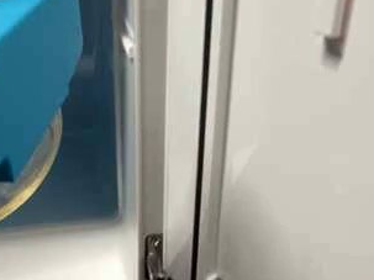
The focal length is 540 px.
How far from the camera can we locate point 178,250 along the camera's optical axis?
0.296 m

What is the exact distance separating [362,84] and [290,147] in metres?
0.043

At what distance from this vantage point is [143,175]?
296 mm

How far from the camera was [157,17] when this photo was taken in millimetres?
249

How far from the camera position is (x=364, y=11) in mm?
166

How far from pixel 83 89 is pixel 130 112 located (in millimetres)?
198

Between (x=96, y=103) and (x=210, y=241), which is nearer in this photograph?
(x=210, y=241)

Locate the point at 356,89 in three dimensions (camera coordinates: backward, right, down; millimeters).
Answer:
(-178, 55, -17)

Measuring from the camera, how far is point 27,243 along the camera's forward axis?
37.7 cm

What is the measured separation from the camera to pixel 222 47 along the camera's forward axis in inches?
8.53

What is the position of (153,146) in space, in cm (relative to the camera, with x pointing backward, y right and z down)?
(-28.6, -1.8, 0.3)

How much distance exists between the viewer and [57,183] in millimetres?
435

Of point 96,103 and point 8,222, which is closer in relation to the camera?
point 8,222

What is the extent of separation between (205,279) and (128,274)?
84 millimetres

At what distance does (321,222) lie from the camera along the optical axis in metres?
0.209

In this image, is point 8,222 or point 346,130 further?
point 8,222

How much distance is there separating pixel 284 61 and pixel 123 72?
0.470 ft
